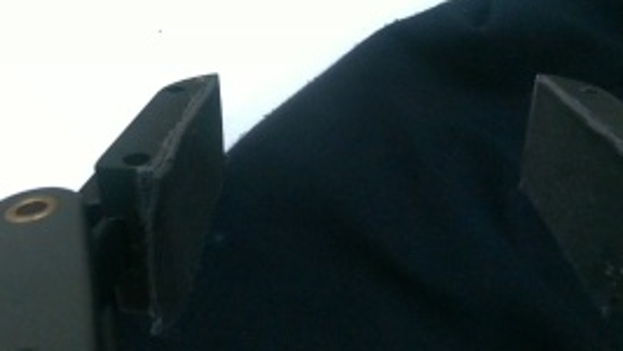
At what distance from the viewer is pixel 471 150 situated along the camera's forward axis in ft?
0.80

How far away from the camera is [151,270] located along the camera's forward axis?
0.09 m

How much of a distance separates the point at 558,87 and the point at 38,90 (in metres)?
0.28

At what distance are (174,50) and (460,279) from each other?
0.21 meters

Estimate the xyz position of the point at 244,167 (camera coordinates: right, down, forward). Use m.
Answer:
(-0.030, -0.004, 0.235)

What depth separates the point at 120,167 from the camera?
0.08m

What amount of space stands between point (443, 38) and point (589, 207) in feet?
0.67

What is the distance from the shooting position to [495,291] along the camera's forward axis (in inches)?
8.04

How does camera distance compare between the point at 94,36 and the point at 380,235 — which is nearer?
the point at 380,235

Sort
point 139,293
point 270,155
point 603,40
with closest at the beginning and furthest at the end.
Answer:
point 139,293 < point 270,155 < point 603,40

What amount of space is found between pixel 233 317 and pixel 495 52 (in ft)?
0.63

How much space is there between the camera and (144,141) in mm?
89

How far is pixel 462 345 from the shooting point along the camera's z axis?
0.20 m

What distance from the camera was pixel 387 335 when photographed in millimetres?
197

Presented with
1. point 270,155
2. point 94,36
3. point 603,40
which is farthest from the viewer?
point 94,36

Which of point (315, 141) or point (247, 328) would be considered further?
point (315, 141)

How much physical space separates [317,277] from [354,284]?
0.02 meters

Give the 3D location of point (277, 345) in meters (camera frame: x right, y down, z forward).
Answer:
(-0.013, 0.065, 0.198)

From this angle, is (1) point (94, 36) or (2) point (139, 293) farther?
(1) point (94, 36)

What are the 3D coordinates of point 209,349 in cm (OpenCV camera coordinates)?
(-3.9, 6.7, 19.9)

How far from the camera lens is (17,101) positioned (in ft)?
0.92

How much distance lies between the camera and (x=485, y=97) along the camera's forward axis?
0.866ft

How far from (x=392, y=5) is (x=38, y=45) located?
0.716 ft
